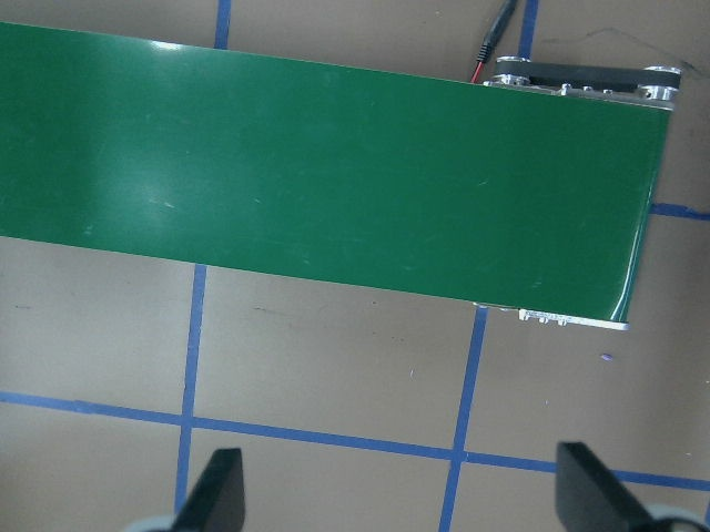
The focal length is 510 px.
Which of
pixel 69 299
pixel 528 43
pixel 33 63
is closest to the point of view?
pixel 33 63

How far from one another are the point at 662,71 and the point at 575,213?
0.11m

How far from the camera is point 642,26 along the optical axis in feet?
1.33

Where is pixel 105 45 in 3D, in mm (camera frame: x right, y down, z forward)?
(-174, -151, 352)

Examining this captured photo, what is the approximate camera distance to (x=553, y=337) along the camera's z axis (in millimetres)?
443

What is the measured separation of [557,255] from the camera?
36.4 cm

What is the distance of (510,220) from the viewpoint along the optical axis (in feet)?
1.18

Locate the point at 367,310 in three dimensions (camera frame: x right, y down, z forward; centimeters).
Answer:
(0.7, 3.9, 44.4)

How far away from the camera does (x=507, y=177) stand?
357mm

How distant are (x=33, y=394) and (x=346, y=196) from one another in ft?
1.14

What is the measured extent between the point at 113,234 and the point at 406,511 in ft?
1.14

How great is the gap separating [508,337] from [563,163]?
16.1cm

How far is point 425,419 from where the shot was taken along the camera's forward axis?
45.7cm

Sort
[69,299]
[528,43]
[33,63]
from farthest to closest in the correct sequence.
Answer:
[69,299], [528,43], [33,63]

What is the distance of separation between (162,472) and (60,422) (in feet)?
0.34

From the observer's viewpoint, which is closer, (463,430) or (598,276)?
(598,276)

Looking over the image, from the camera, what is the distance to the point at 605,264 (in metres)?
0.36

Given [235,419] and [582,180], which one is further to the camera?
[235,419]

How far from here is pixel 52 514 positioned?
0.48 m

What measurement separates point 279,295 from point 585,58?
1.041 ft

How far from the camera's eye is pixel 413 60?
41.2 cm

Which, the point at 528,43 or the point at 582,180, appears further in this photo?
the point at 528,43

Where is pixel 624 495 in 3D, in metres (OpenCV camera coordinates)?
(0.060, 0.052, 0.115)
